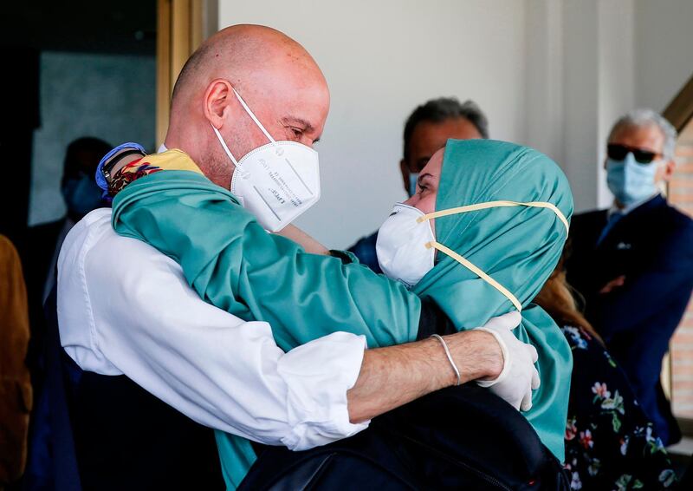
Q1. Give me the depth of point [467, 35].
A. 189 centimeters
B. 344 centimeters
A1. B

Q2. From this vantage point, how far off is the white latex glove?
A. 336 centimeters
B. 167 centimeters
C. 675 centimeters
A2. B

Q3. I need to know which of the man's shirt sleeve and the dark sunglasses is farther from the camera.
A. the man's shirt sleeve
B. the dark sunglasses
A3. B

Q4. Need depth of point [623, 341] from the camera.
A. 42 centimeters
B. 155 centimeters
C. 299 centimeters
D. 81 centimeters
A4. C

